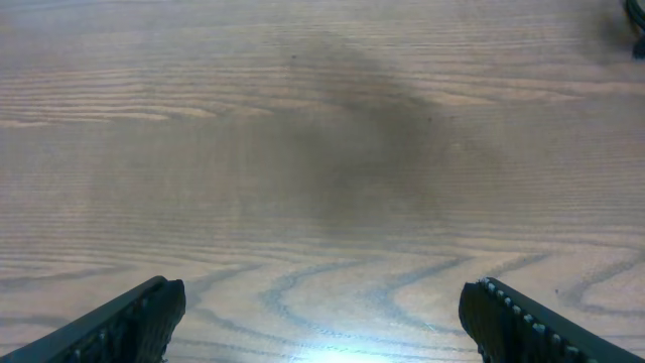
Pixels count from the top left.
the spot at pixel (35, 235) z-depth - 38 centimetres
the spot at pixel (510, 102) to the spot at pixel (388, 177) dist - 18 centimetres
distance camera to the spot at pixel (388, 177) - 37 centimetres
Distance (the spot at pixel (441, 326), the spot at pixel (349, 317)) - 9 centimetres
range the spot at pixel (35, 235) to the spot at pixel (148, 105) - 20 centimetres
